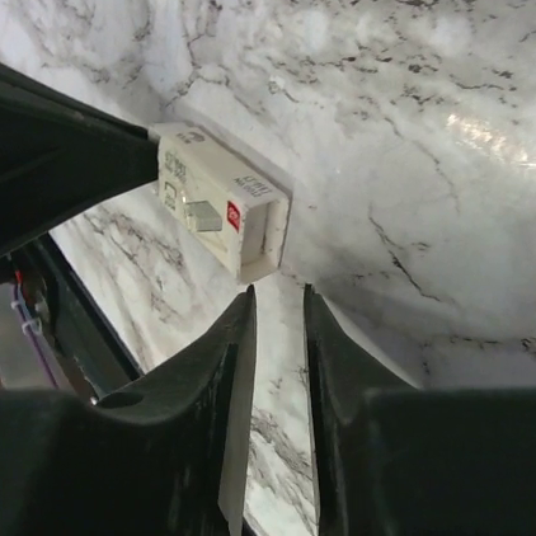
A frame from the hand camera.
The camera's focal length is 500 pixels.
Operator: How far forward, along the gripper's axis, is the small white box @ <225, 202> from the tips of the jaws? No need to be exact.
Robot: Estimated 3 centimeters.
Operator: Side of the small white box @ <225, 202> with respect to the end effector: left or right?
Robot: Left.
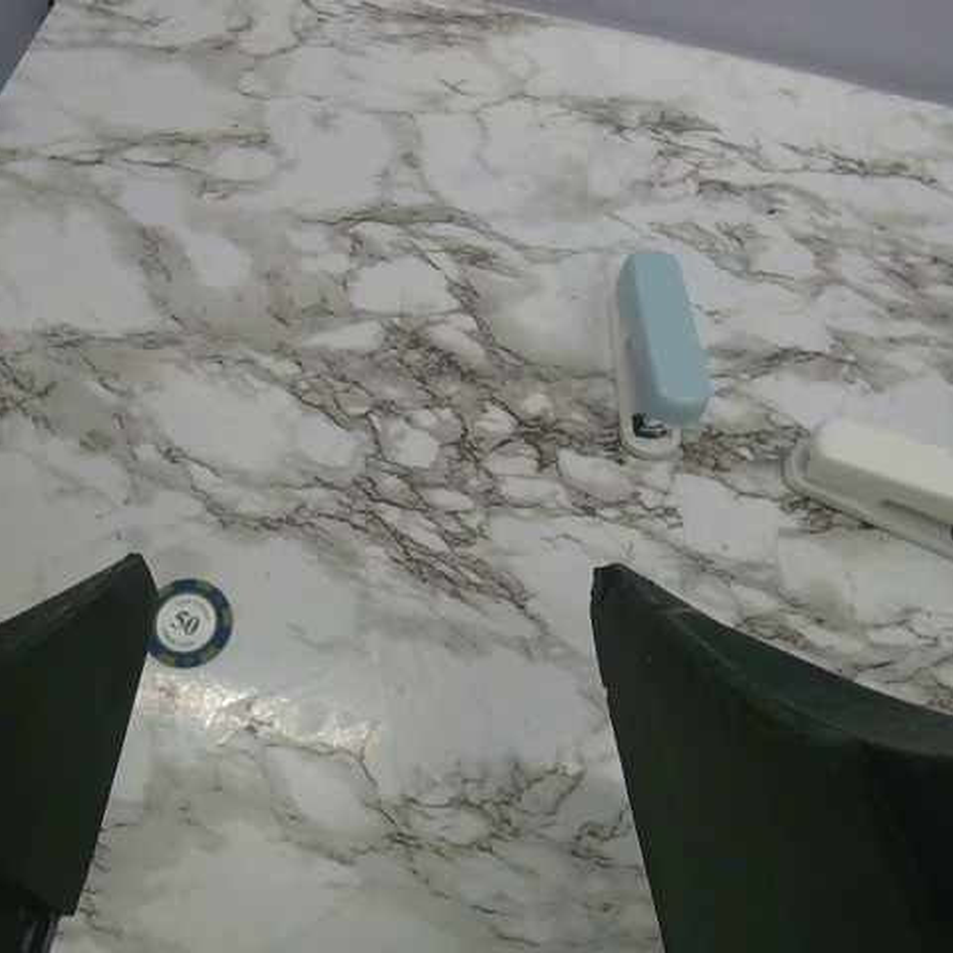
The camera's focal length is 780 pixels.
Operator: How far forward, along the gripper's axis, is the stapler @ <928, 495> from the tips of the jaws? No need to be exact.
Robot: Estimated 14 centimeters.
Operator: Side of the poker chip @ <195, 614> with respect to the end effector: left or right?
Robot: Left.
